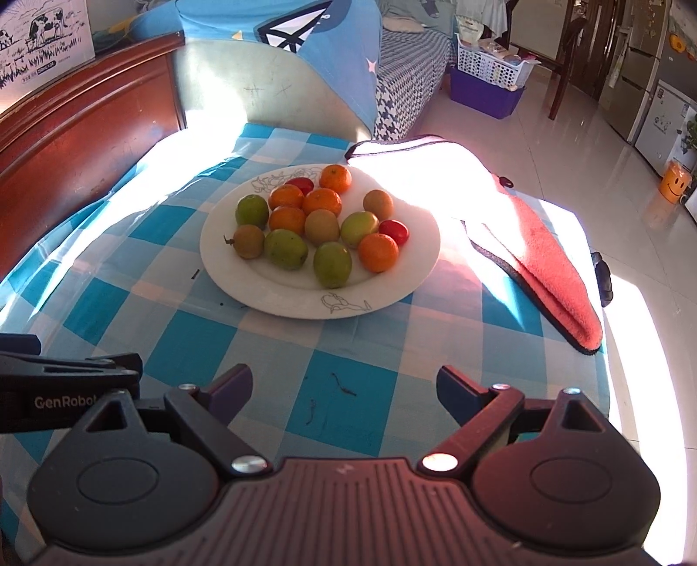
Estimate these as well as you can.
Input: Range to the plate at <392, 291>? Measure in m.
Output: 0.223
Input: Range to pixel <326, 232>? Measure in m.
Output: 0.248
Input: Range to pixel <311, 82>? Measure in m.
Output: 0.361
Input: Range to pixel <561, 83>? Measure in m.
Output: 1.441
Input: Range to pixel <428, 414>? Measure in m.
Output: 0.185
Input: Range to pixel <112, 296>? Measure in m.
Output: 0.230
